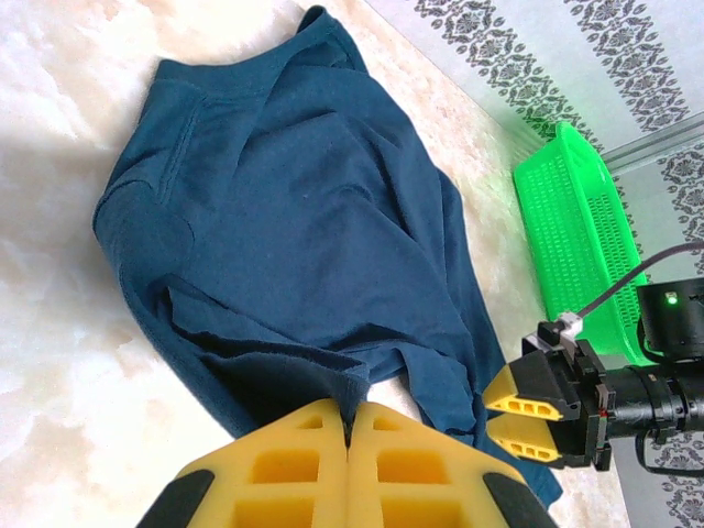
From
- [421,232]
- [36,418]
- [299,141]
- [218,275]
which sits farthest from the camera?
[421,232]

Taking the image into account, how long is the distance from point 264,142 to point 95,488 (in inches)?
9.26

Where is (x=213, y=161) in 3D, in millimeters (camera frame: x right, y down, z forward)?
(-84, -68, 277)

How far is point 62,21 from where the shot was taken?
0.814 ft

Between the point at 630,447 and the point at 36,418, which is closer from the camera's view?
the point at 36,418

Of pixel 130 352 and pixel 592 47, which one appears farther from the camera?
pixel 592 47

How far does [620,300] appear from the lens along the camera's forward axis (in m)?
0.74

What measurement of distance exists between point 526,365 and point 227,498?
0.36 m

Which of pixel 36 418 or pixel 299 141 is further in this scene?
pixel 299 141

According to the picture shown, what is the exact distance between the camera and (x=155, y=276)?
0.755ft

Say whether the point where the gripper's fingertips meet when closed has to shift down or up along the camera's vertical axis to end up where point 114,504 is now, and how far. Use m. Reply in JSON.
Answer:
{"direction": "down", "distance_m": 0.075}

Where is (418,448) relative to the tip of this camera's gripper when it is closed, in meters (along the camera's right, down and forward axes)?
(0.011, -0.004, -0.022)

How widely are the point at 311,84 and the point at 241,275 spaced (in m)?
0.19

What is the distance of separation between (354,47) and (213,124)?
202 mm

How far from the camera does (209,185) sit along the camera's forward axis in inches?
10.61

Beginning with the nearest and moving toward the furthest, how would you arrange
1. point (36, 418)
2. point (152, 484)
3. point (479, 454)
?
point (479, 454) < point (36, 418) < point (152, 484)

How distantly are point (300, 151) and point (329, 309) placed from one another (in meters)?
0.12

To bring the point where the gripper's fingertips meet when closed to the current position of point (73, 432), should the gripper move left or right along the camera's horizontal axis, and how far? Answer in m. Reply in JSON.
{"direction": "left", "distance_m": 0.125}

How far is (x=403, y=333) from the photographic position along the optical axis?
36.0cm

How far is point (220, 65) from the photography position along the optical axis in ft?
1.07

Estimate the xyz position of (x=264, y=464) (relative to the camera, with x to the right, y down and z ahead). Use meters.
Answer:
(-0.013, 0.033, 0.071)

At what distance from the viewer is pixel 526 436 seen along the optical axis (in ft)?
1.25

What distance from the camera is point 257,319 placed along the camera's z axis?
0.913 feet

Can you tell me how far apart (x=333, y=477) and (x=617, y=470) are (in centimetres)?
84.5

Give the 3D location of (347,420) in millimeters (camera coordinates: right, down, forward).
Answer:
(0, 29, 81)

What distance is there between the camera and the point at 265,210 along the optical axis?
1.004 feet

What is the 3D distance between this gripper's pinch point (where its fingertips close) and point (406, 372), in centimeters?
27.9
